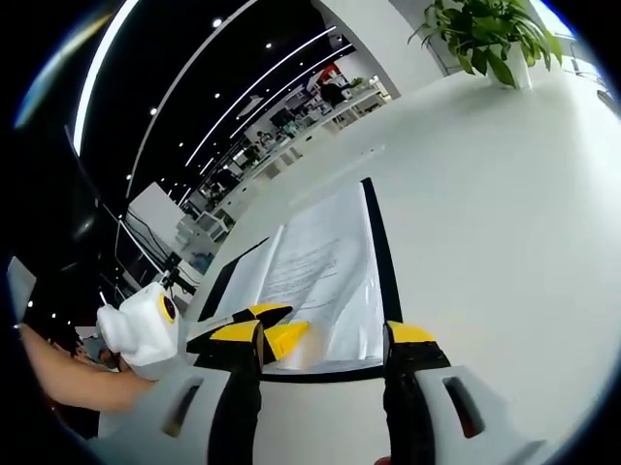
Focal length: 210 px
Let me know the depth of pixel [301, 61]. Approximately 173.0 in
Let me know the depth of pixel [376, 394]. Approximately 4.4 in
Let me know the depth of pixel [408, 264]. Approximately 7.1 in
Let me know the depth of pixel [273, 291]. Approximately 11.0 in
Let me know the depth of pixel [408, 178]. Approximately 10.9 in
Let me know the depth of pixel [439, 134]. Approximately 12.1 in
